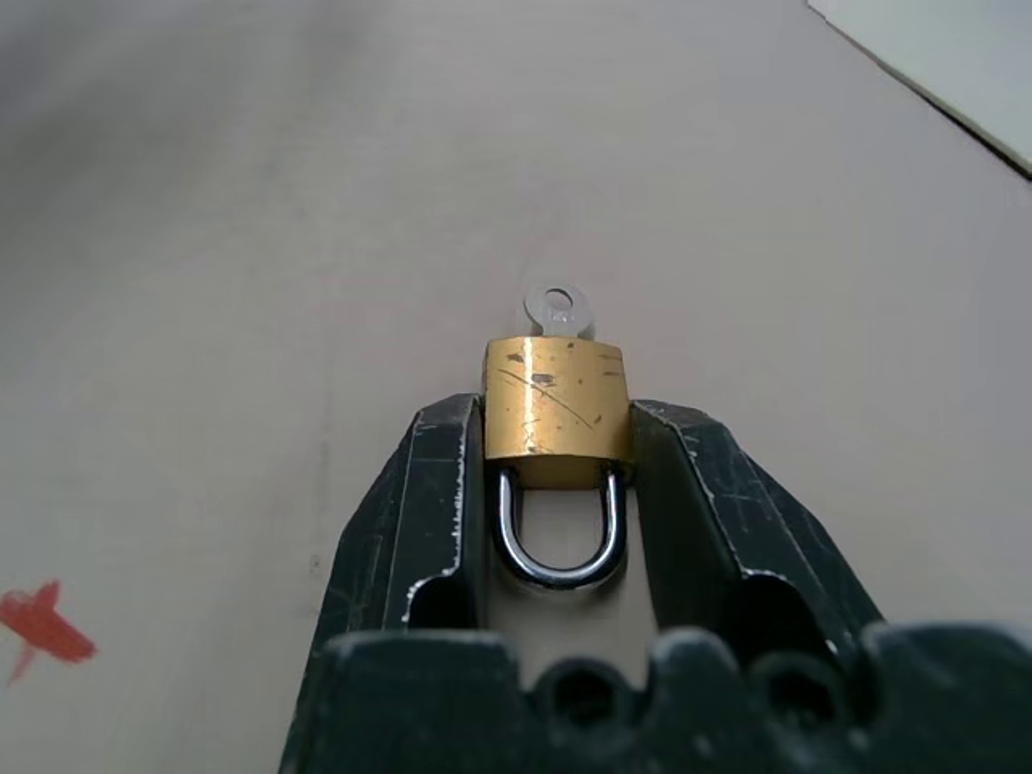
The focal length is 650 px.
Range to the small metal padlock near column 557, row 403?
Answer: 9.7 centimetres
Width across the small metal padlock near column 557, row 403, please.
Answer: 2.2 centimetres
